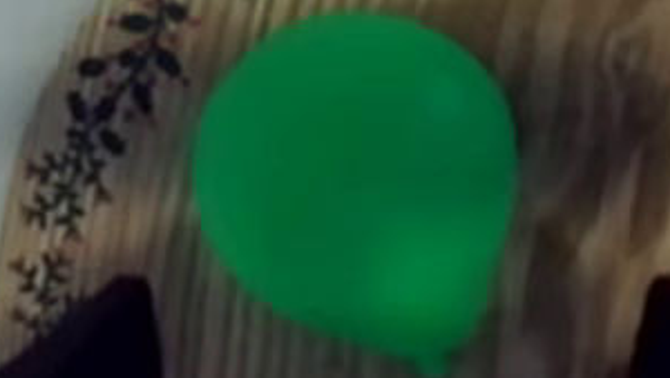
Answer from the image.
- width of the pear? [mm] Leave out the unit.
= 67
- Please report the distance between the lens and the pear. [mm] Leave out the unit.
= 165
